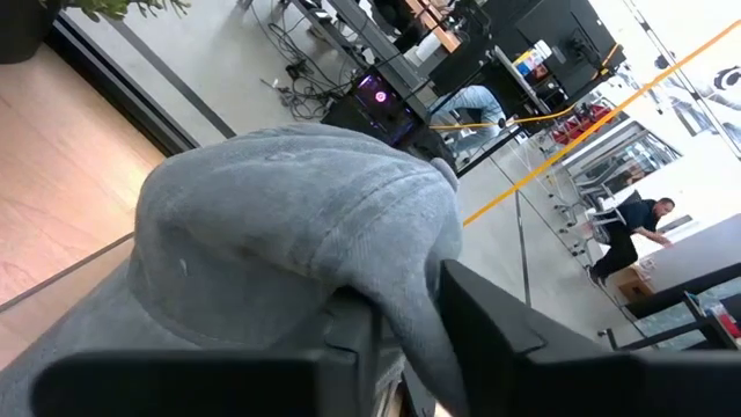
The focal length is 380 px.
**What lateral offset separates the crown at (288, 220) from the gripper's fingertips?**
Maybe 3.0 cm left.

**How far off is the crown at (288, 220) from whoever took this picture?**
Around 8.8 cm.

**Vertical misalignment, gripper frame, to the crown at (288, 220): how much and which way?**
Jog 2.3 cm up.

